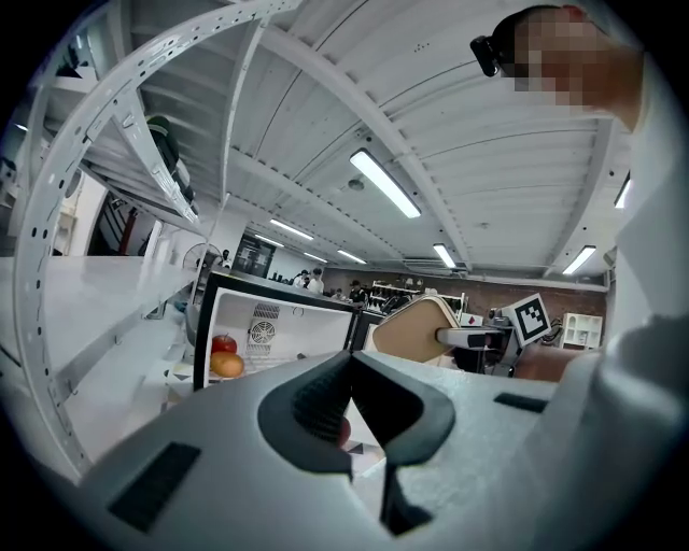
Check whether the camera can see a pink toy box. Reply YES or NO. NO
Which is nearest the camera out of the red apple @ column 222, row 344 and the surface at column 348, row 165? the red apple @ column 222, row 344
So how far away from us is the surface at column 426, row 229 in this picture (m)? 2.98 metres
